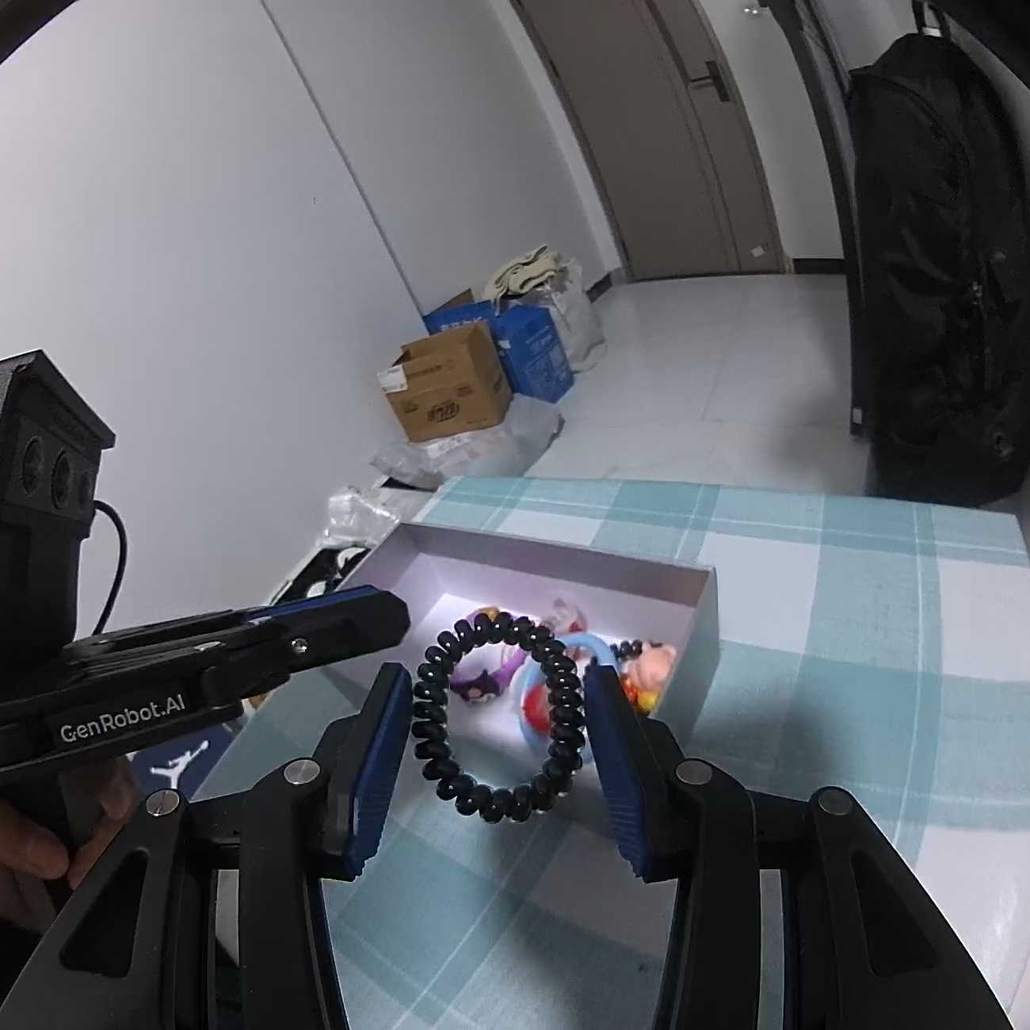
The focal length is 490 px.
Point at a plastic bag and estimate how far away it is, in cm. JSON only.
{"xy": [508, 448], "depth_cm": 113.6}
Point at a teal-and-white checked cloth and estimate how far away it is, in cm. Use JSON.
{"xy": [886, 666], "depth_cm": 16.5}
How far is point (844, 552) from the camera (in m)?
0.219
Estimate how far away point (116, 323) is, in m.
0.669
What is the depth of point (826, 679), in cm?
17.7
